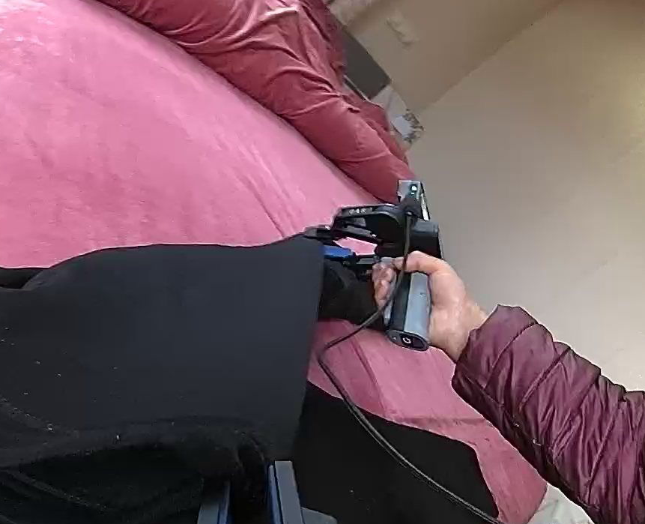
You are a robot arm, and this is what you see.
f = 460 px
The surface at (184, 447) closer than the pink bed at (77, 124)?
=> yes
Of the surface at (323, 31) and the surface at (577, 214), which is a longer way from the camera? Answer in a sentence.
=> Of the surface at (323, 31) and the surface at (577, 214), the one sitting further away is the surface at (577, 214).
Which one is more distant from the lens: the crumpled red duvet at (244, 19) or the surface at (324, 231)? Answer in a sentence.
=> Given the crumpled red duvet at (244, 19) and the surface at (324, 231), the farther one from the lens is the crumpled red duvet at (244, 19).
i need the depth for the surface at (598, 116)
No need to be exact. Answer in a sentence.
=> From the viewpoint of this photo, the surface at (598, 116) is 2.23 metres away.
